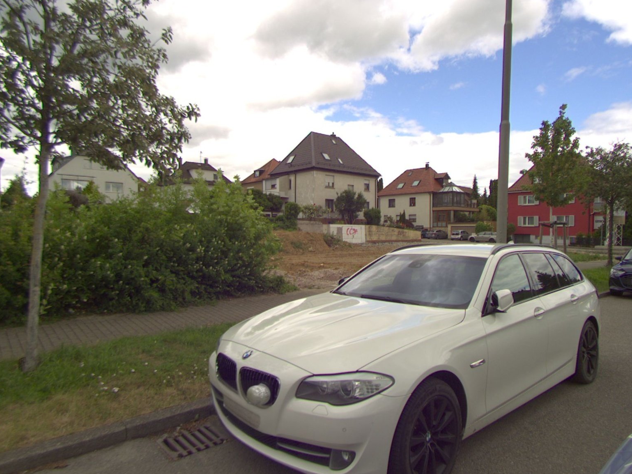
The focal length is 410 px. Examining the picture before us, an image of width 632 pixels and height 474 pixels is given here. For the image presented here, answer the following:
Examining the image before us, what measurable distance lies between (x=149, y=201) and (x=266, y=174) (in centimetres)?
5357

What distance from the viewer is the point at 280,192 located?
1965 inches

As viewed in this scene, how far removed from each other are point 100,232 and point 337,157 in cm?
4505

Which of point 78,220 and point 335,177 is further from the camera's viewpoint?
point 335,177

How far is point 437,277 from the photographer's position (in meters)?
4.58

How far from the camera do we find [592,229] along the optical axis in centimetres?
4726

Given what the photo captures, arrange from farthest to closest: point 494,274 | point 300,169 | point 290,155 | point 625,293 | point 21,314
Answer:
1. point 290,155
2. point 300,169
3. point 625,293
4. point 21,314
5. point 494,274

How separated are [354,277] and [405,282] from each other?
81cm

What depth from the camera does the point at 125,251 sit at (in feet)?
23.1

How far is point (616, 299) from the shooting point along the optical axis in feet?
33.6

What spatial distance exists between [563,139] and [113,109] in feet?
41.5

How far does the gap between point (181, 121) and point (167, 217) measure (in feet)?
16.2

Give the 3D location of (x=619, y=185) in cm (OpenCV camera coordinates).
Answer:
(1186, -196, 1600)

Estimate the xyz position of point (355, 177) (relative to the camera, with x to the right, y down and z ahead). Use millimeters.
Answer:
(4914, -7235, 51376)

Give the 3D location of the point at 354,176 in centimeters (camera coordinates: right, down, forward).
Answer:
(489, -740, 5136)

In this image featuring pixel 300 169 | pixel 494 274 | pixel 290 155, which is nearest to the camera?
pixel 494 274

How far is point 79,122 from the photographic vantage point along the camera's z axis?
3.98 metres

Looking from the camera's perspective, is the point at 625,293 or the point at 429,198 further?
the point at 429,198

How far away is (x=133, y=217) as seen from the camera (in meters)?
7.58

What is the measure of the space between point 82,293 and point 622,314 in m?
10.1

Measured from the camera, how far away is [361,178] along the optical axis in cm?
5226

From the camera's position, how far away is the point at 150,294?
6.96 meters

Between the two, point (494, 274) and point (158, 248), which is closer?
point (494, 274)
